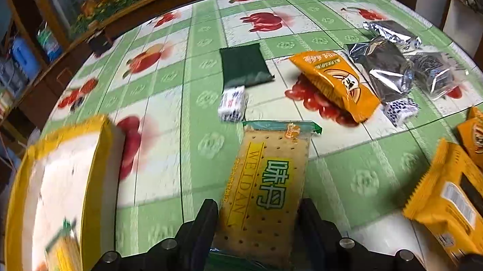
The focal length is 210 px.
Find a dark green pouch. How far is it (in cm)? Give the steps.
Location: (244, 63)
Opposite edges: (221, 69), (266, 63)
Apparent size = sqrt((266 - 221)**2 + (69 - 63)**2) = 45 px
Real size ~ 4.9 cm
Depth = focal length * real size / apparent size = 210 * 4.9 / 45 = 22.9 cm
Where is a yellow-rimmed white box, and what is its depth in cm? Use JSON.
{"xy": [98, 171], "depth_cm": 13.2}
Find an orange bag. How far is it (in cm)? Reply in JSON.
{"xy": [335, 80], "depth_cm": 15.1}
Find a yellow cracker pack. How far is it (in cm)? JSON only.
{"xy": [268, 185], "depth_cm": 11.5}
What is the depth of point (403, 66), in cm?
16.8
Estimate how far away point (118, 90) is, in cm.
25.0
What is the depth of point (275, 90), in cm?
19.4
